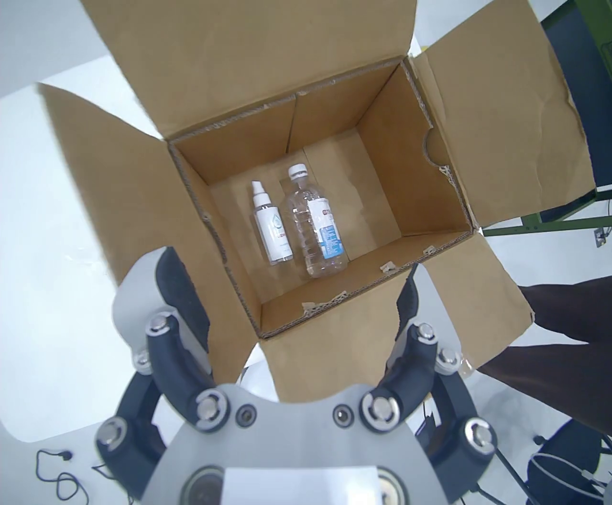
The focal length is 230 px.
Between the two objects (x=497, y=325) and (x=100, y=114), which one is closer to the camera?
(x=100, y=114)

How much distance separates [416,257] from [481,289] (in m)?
0.08

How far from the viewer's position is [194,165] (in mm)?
294

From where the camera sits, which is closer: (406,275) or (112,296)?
(406,275)

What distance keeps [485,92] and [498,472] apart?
2.04 m

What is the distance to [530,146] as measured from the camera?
221mm

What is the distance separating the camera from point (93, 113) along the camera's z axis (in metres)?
0.14

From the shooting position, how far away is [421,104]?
27.1 centimetres

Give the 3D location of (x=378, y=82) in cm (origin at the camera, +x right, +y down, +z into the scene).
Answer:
(10.8, -22.9, 29.4)

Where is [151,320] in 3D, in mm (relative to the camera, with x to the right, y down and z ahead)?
(-54, 24, 82)

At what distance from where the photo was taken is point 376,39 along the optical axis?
0.24 m

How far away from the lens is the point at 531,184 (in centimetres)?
23.3

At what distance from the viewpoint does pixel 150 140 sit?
0.20m

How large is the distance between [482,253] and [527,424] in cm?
185.8

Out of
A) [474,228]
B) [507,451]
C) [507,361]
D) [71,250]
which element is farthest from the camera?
[507,451]

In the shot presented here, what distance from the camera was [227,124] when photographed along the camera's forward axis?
0.804 ft

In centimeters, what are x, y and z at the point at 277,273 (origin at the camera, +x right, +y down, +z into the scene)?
(-3.5, 3.3, 39.6)

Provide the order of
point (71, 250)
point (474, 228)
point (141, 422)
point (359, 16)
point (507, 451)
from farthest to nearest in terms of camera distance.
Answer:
1. point (507, 451)
2. point (71, 250)
3. point (474, 228)
4. point (359, 16)
5. point (141, 422)

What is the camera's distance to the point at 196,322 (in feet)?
0.33

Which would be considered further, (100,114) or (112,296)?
(112,296)

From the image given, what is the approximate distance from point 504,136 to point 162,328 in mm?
350

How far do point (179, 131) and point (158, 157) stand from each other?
0.153 ft

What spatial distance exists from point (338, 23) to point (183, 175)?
8.57 inches
